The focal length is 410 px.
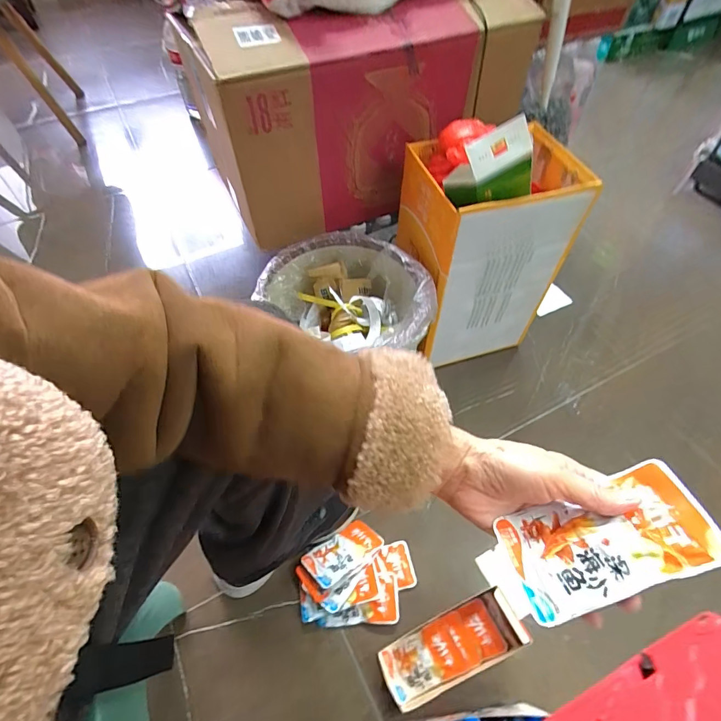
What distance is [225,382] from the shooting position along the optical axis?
0.265 meters

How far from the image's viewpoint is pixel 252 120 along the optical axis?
0.591 meters

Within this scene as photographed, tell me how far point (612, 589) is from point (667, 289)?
1124mm

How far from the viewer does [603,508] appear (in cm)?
27.1

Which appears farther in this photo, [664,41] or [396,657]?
[664,41]

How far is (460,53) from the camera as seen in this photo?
61.7 cm

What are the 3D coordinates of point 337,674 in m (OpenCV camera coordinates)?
(-0.033, 0.456, 0.601)

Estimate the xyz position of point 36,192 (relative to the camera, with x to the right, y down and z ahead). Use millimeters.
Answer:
(-1282, -663, 1638)

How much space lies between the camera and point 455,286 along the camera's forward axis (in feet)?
2.285

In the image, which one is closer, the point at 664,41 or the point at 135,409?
the point at 135,409

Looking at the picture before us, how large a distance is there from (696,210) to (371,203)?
1.036 metres

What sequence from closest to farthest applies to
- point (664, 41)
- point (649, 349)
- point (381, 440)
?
1. point (381, 440)
2. point (649, 349)
3. point (664, 41)

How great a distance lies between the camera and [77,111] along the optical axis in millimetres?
1424

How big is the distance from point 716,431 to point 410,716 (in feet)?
2.530

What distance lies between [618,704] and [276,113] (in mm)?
704

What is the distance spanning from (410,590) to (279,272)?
0.558 meters

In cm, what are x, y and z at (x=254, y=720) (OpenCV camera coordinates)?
(-14.6, 49.7, 57.1)

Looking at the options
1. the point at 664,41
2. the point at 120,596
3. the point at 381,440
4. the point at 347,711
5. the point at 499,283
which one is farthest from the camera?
the point at 664,41

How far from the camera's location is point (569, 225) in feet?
2.091

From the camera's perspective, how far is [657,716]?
0.166 meters

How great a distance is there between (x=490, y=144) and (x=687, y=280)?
2.804 ft

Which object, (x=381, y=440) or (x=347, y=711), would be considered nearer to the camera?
(x=381, y=440)

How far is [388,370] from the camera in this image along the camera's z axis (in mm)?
294
